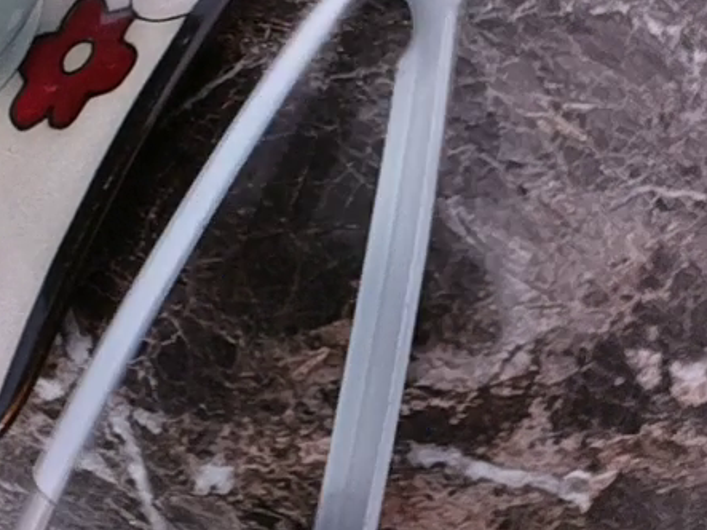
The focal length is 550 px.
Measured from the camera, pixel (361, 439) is 103 mm away.
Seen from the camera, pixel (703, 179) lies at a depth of 117 mm.
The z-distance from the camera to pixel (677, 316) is 110 mm.
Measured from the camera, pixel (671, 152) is 118 mm away.
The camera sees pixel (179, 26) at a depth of 104 mm.
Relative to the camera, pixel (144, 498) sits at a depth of 103 mm.
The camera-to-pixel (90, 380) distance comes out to 106 mm.
